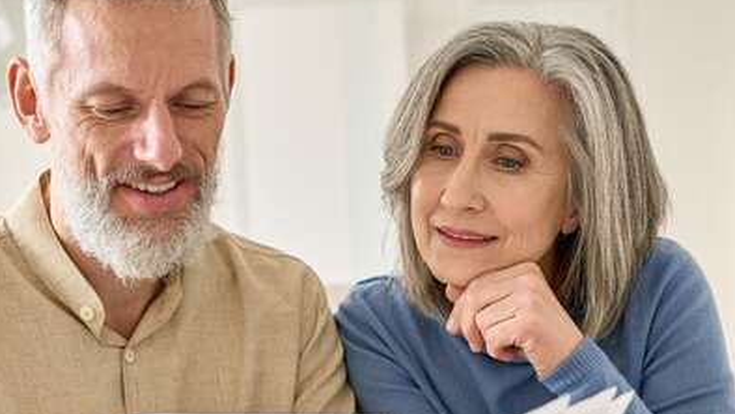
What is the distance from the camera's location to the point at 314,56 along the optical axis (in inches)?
254

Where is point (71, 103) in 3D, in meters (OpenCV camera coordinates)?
(-0.32, -0.11, 1.28)

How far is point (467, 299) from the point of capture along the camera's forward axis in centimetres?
133

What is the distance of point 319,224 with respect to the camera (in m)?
6.54

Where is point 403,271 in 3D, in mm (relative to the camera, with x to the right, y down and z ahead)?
(46, 82, 1496)

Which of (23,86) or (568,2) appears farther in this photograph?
(568,2)

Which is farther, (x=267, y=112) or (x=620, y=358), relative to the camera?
(x=267, y=112)

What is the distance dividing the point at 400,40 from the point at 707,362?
518 cm

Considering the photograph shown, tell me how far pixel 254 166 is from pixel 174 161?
5266 millimetres

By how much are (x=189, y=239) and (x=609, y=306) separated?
51 cm

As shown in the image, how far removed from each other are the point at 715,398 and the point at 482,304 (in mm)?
332

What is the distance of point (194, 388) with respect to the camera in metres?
1.40

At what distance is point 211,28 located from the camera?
1.31m

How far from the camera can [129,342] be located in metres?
1.37

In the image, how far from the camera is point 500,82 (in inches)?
55.8

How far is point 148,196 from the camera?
4.27ft

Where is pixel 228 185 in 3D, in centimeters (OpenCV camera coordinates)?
(-76, -12, 651)

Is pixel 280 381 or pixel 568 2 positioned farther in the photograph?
pixel 568 2

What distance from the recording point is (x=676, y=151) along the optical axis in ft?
23.0

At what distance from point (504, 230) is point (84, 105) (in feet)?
1.64

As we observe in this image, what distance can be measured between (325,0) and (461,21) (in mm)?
786
